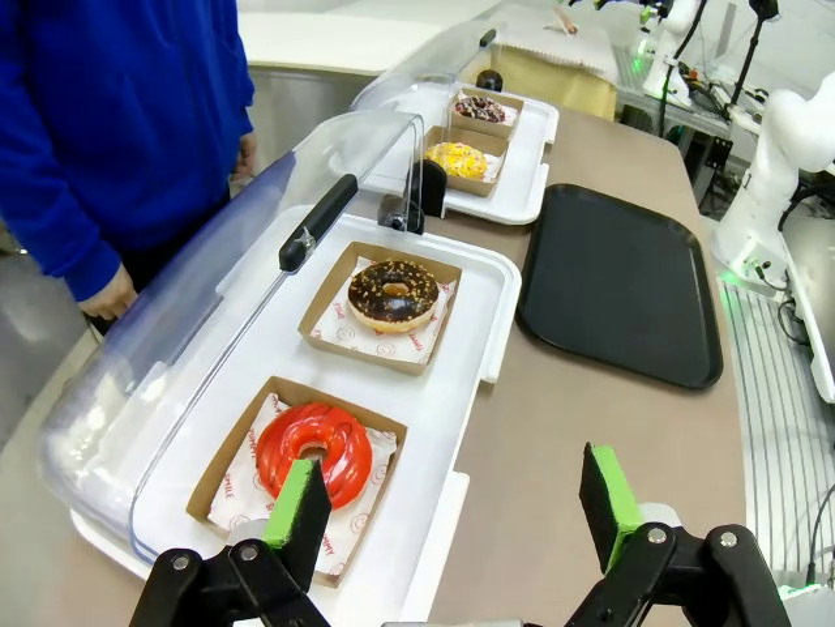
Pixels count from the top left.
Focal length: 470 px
1. hey, in this photo is the red-iced donut seen at 315,425 on the left or right side of the white tray seen at 514,201?
A. left
B. right
A.
2. In the frame, is the black tray seen at 616,290 to the right or to the left of the chocolate donut seen at 393,297?
A. right
B. left
A.
3. What is the depth of the white tray seen at 514,201 relative to the red-iced donut seen at 315,425, as seen from the camera: closer or farther?
A. closer
B. farther
B.
4. The red-iced donut seen at 315,425 is the goal: which vertical direction on screen gets the black tray seen at 616,290 there?
A. down
B. up
A.
5. If the red-iced donut seen at 315,425 stays put, does the black tray seen at 616,290 need a nudge closer to the camera or farther from the camera to meet it?
A. farther
B. closer
B.
6. in the picture, is the red-iced donut seen at 315,425 down or up relative to the chocolate donut seen at 393,297?
A. up
B. down
B.
